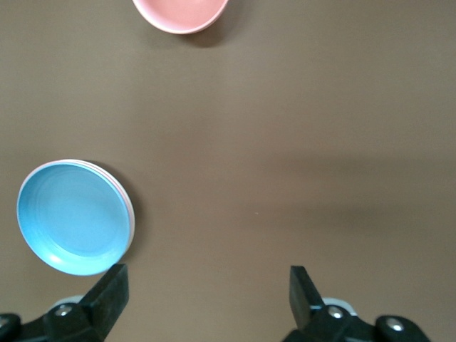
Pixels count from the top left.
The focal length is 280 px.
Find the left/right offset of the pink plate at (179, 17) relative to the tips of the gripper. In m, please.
Roughly 0.056m to the left.
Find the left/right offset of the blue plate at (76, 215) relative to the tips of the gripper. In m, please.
Roughly 0.256m to the left.
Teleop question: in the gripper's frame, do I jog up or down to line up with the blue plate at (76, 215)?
It's down in the gripper's frame.
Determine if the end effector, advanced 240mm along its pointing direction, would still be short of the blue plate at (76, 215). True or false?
true
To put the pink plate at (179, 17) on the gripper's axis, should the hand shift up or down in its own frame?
Move up.
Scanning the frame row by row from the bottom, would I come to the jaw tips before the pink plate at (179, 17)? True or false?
True.
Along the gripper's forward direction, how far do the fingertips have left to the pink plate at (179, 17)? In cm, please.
24.8cm.
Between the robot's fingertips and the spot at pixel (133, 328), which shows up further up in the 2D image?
The robot's fingertips are further up in the 2D image.
